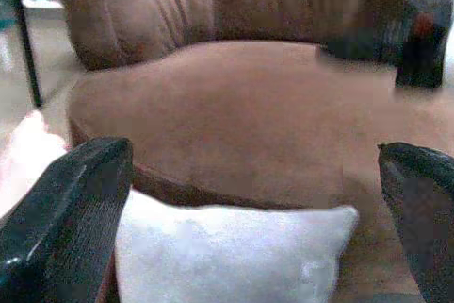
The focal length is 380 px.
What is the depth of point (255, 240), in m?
0.395
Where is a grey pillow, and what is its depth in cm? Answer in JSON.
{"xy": [210, 274], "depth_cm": 38.1}
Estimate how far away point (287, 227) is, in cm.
41.0
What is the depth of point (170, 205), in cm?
49.1
